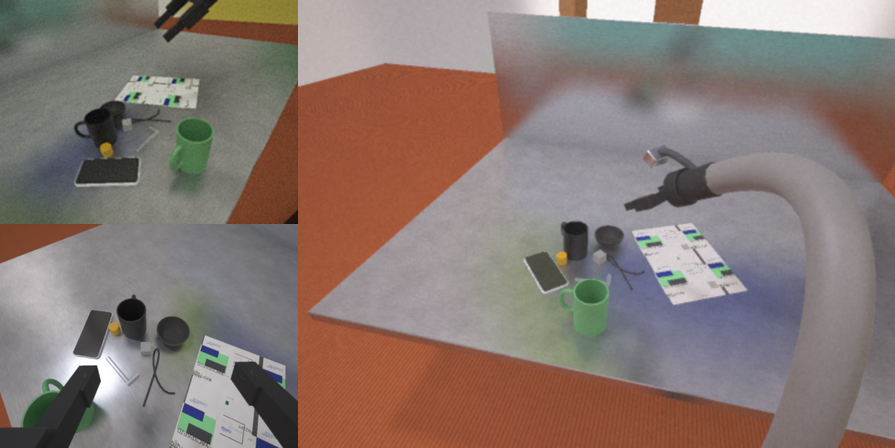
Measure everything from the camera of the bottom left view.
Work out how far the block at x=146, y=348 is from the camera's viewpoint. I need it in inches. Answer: The block at x=146, y=348 sits about 13.7 in away.
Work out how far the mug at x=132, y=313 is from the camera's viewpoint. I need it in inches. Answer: The mug at x=132, y=313 sits about 15.4 in away.
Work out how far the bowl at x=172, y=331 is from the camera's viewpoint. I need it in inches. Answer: The bowl at x=172, y=331 sits about 15.5 in away.
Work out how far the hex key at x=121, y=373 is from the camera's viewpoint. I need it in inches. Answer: The hex key at x=121, y=373 sits about 13.2 in away.
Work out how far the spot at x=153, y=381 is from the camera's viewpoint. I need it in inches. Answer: The spot at x=153, y=381 sits about 13.2 in away.
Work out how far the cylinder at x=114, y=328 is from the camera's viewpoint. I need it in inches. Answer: The cylinder at x=114, y=328 sits about 14.6 in away.
